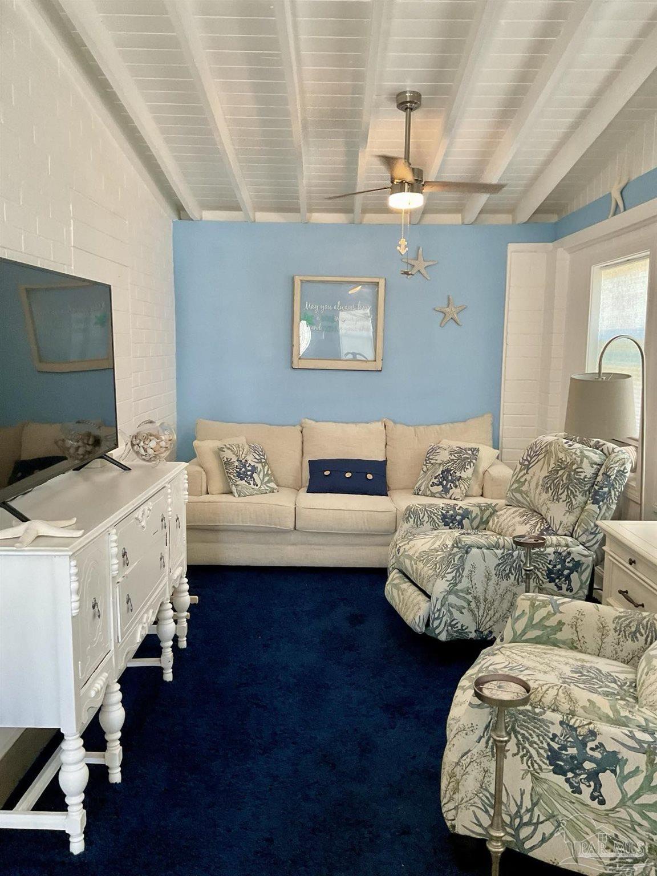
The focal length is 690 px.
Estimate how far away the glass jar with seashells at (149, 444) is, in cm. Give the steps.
Endpoints: (129, 441), (175, 441)
Real size ≈ 20.9 cm
Size in pixels = 175 - 129 = 46 px
Distance = focal length × real size / size in pixels = 690 × 20.9 / 46 = 313.5 cm
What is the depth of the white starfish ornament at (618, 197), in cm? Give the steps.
Endpoints: (627, 181), (609, 218)
Real size ≈ 24.9 cm
Size in pixels = √((627 - 609)² + (218 - 181)²) = 41 px
Distance = focal length × real size / size in pixels = 690 × 24.9 / 41 = 419.0 cm
